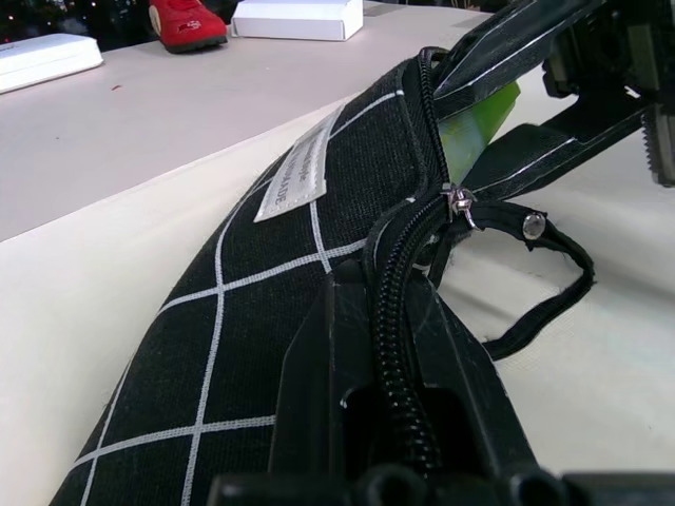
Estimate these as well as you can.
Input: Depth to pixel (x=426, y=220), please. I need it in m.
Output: 0.089
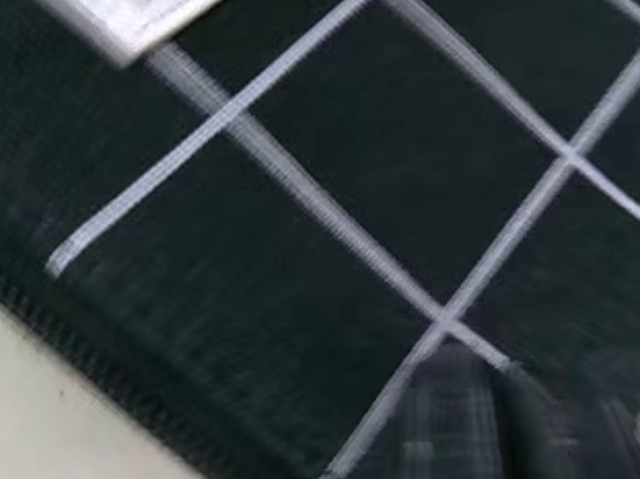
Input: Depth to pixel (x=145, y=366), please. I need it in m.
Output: 0.096
